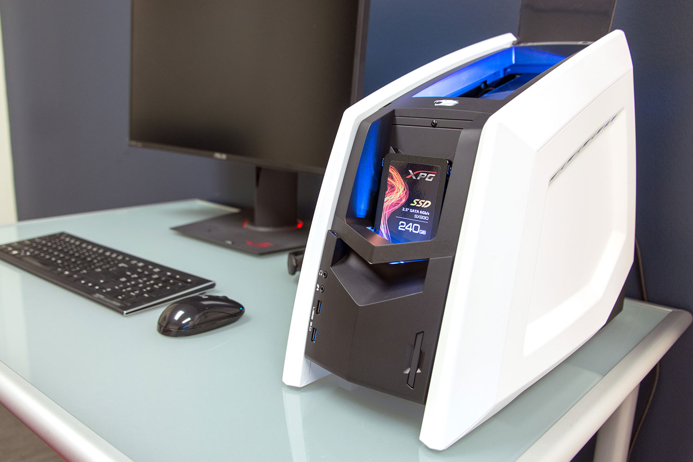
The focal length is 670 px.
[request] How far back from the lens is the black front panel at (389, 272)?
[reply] Estimated at 0.691 m.
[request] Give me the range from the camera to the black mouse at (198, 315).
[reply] Roughly 0.855 m.
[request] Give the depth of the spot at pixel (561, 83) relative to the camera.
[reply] Looks like 0.676 m.
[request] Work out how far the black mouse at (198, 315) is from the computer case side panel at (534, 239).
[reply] Estimated: 0.434 m.
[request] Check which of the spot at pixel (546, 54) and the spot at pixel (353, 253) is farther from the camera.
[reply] It's the spot at pixel (546, 54).
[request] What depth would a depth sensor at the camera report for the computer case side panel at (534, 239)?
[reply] Close to 0.657 m.
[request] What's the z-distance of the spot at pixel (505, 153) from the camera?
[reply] It's roughly 0.618 m from the lens.
